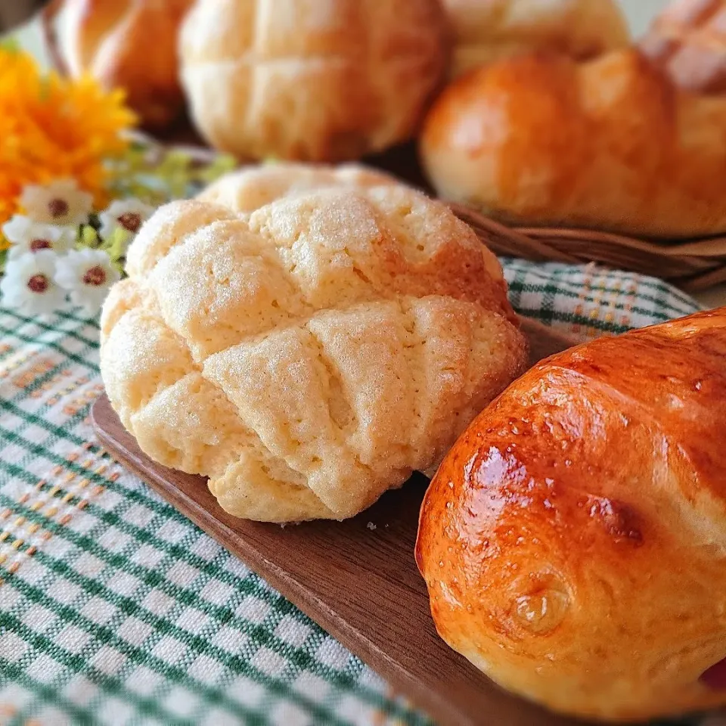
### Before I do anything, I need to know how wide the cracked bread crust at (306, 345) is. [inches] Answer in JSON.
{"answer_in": 3.6}

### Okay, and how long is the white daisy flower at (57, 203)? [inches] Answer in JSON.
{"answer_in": 0.8}

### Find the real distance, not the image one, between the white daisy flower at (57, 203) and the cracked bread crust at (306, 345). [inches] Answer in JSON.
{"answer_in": 4.7}

